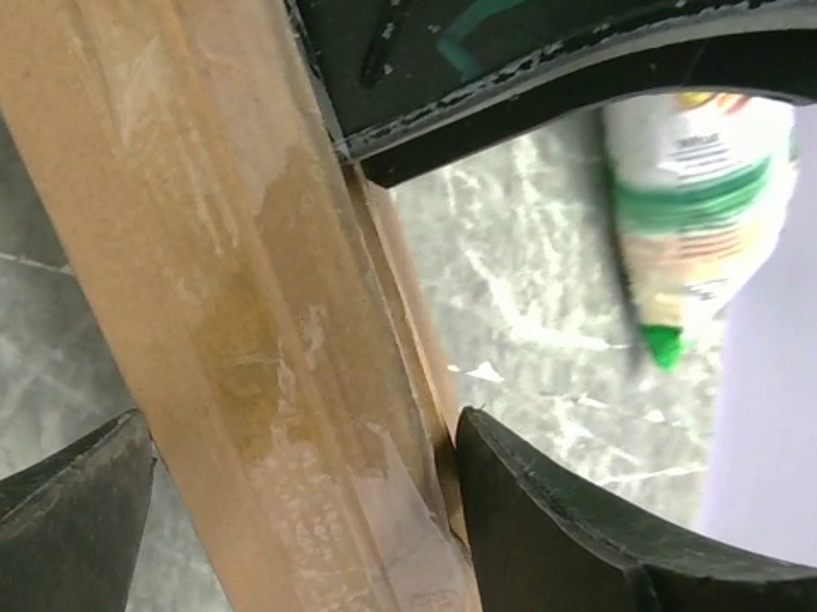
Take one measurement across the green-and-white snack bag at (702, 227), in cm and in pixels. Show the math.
Physical size ≈ 10.6 cm
Opposite edges: (619, 235), (784, 220)
Apparent size = √((784 - 619)² + (235 - 220)²) = 166 px
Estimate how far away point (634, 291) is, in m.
0.47
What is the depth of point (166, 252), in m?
0.13
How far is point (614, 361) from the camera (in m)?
0.48
